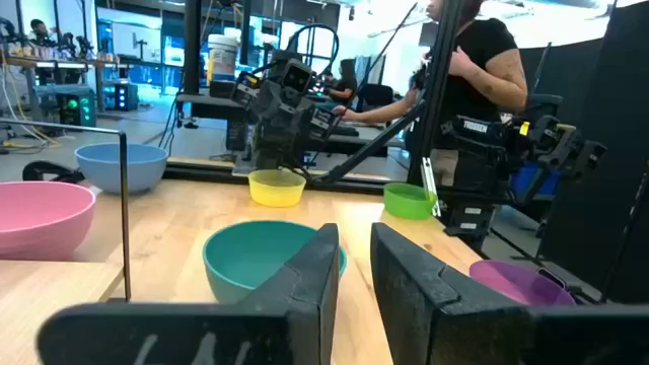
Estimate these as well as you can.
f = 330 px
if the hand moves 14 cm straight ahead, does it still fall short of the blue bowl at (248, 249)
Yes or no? Yes
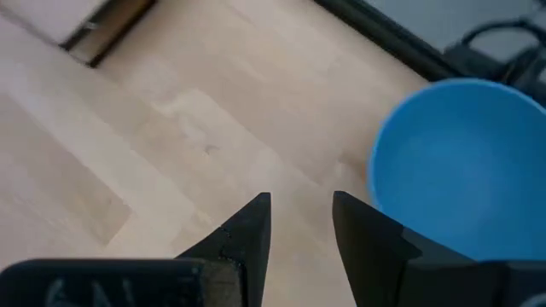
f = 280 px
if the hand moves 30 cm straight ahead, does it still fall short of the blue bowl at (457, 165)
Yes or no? No
